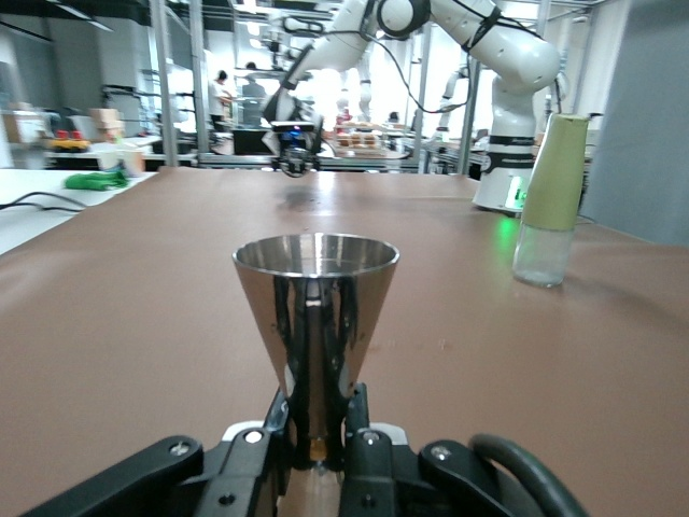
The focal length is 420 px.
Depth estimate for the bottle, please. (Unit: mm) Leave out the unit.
563

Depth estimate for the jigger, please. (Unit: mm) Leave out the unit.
105

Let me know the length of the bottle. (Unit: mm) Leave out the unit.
234

